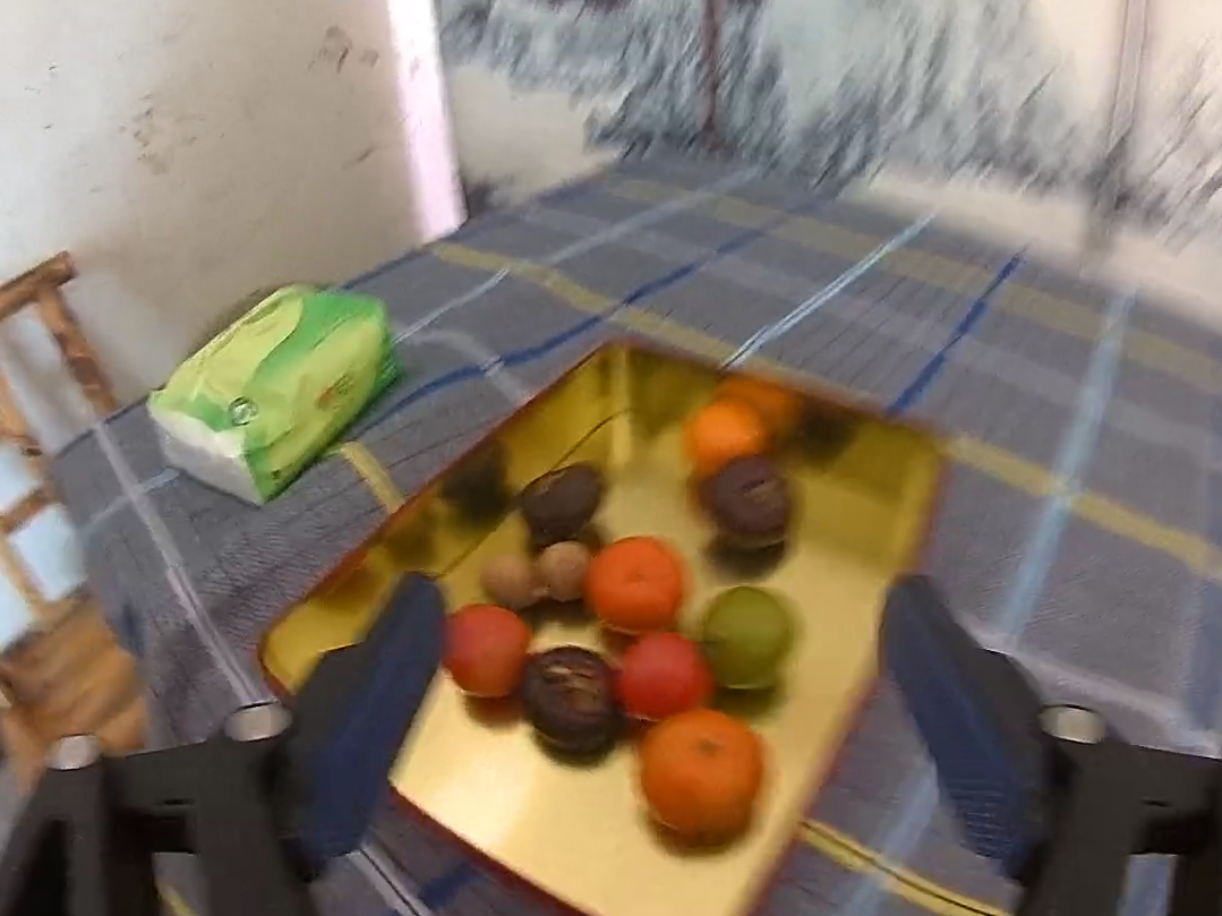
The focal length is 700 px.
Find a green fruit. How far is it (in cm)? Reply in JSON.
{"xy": [748, 635], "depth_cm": 22.8}
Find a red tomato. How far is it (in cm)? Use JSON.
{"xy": [663, 675], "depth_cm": 21.4}
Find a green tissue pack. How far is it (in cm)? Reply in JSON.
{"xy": [275, 392], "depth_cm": 32.4}
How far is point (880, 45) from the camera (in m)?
0.692
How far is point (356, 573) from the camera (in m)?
0.235
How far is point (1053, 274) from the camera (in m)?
0.543
